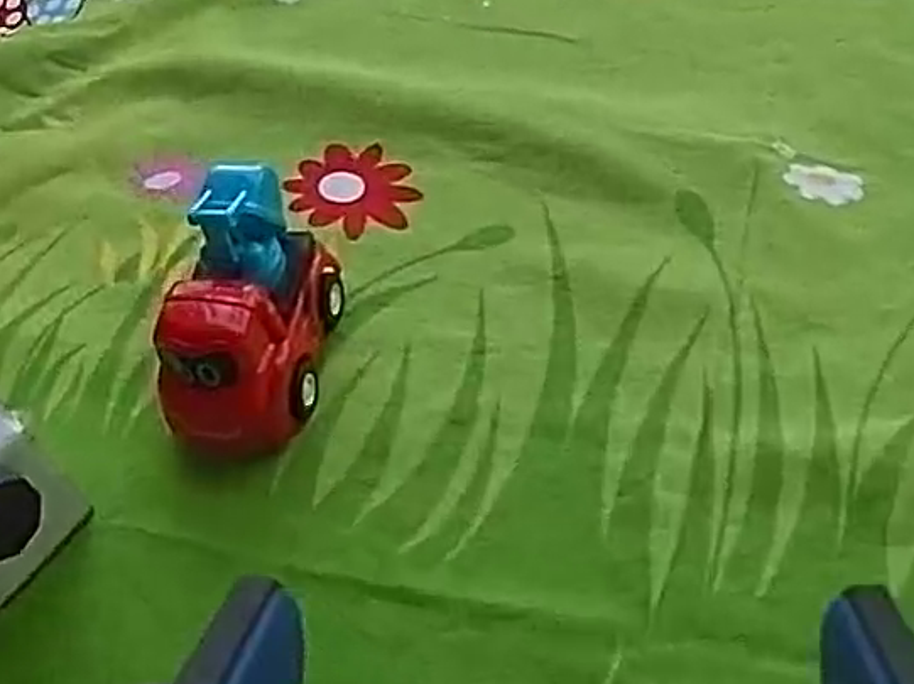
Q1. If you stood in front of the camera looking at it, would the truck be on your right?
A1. yes

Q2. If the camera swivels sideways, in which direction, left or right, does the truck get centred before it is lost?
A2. left

